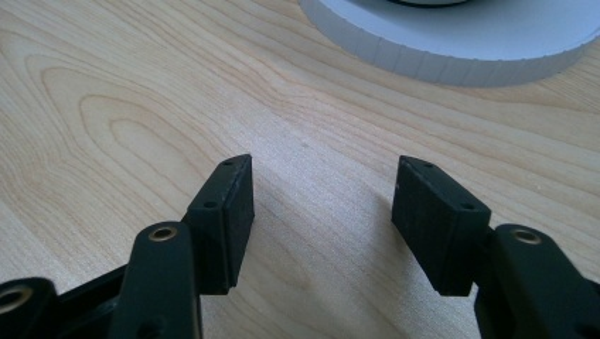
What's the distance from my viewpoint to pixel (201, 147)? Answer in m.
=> I'd say 0.122 m.
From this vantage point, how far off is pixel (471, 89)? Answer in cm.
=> Around 13.8 cm.
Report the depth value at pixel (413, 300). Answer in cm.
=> 9.5 cm, roughly.
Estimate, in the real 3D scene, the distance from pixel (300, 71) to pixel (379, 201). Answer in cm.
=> Estimated: 7.2 cm.
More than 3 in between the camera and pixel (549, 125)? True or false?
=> true
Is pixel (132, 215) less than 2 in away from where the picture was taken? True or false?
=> false
